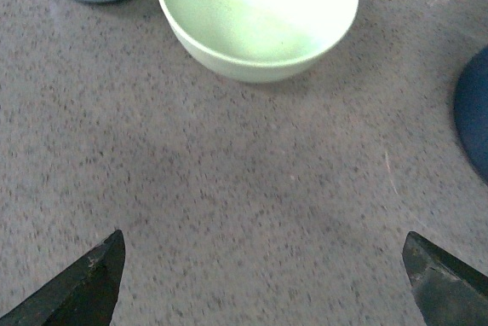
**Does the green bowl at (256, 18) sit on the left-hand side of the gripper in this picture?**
No

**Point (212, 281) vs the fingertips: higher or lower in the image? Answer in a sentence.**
Point (212, 281) is lower in the image.

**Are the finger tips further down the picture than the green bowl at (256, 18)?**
Yes.

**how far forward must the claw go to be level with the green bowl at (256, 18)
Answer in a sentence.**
Measured along the approach axis, the fingertips are short of the green bowl at (256, 18) by 22.6 centimeters.

